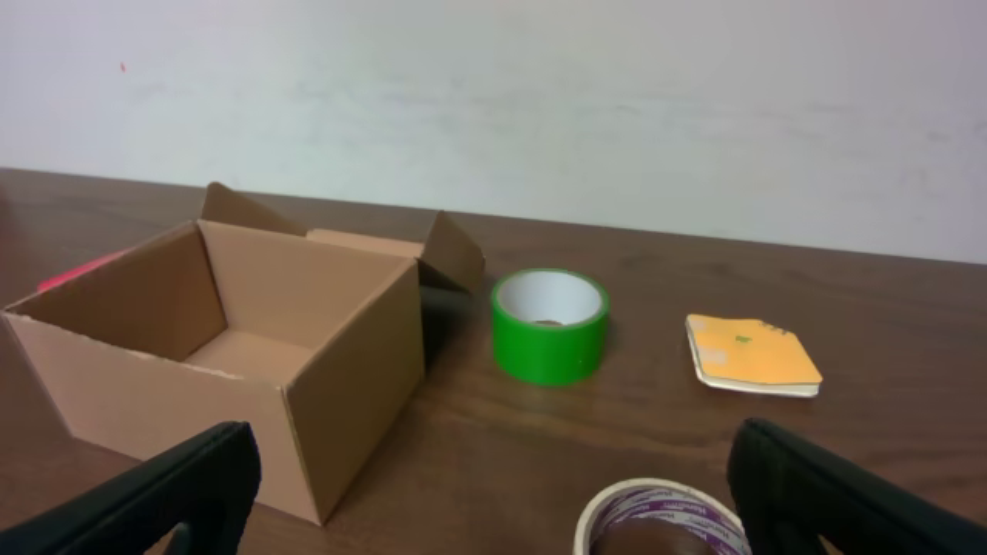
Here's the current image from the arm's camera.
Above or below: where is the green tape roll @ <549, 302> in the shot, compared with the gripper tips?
In the shot, the green tape roll @ <549, 302> is above the gripper tips.
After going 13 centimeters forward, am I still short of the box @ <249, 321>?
yep
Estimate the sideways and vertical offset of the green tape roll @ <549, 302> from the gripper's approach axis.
To center the green tape roll @ <549, 302> on the tool axis, the gripper moves 4.9 centimeters to the right and 12.4 centimeters down.
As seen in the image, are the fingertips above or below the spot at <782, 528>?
In the image, the fingertips are above the spot at <782, 528>.
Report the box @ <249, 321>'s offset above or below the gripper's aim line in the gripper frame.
The up/down move of the end effector in its own frame that lines it up with the box @ <249, 321> is 13.3 centimeters down.
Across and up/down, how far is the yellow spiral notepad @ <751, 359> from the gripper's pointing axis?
You'd move 18.9 centimeters to the right and 13.4 centimeters down.
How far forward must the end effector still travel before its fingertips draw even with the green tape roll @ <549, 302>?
30.1 centimeters along the approach axis.
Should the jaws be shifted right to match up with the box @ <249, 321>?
nope
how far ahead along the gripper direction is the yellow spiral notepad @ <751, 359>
Roughly 23.2 centimeters ahead of the tips.
